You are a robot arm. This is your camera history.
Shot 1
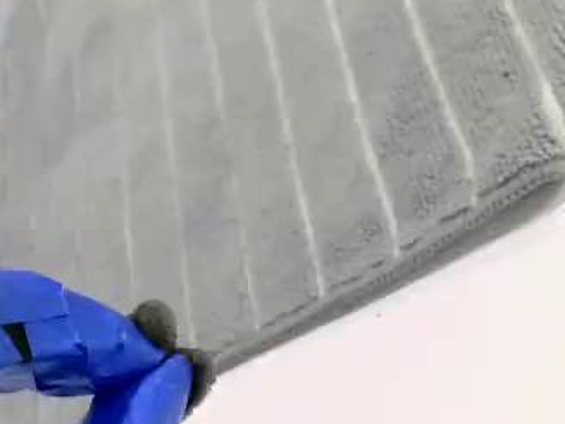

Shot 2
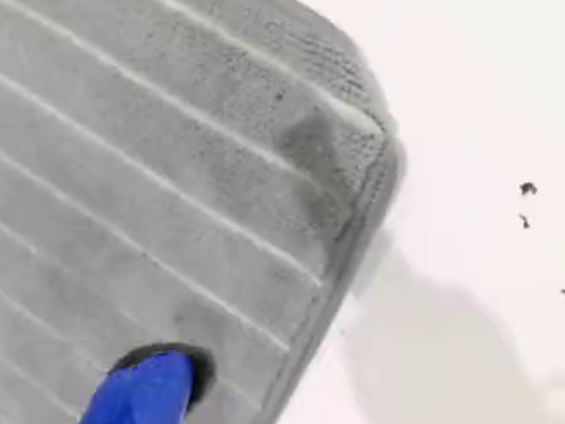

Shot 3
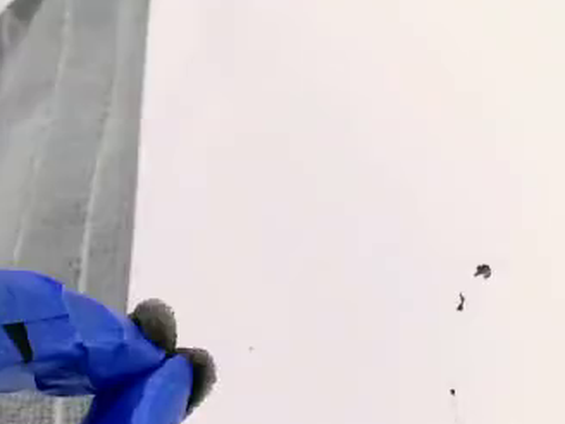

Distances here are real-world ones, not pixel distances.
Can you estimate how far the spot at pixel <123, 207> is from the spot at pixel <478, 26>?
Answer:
14.3cm or so.
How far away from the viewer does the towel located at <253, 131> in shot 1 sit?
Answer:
It's 26.8cm away.
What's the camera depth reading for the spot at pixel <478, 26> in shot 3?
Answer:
It's 22.4cm away.
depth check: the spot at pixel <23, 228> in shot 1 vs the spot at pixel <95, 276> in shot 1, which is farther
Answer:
It would be the spot at pixel <23, 228> in shot 1.
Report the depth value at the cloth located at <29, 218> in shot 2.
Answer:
That's 28.7cm.
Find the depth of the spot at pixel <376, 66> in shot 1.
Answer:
I'd estimate 24.6cm.
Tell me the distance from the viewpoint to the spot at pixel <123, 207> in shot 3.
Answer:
It's roughly 29.4cm from the lens.
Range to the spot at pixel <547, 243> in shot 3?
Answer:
The spot at pixel <547, 243> in shot 3 sits about 17.4cm away.
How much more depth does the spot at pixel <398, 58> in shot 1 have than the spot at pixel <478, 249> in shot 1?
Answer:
It's 4.2cm farther away.
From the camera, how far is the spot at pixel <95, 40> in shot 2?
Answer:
It's 26.2cm away.
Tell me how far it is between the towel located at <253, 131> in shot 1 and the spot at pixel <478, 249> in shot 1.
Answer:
About 9.8cm.
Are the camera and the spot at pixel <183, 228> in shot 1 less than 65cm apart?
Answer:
yes
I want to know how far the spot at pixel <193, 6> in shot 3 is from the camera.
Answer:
Approximately 34.5cm.
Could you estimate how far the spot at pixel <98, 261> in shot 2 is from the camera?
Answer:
About 27.4cm.
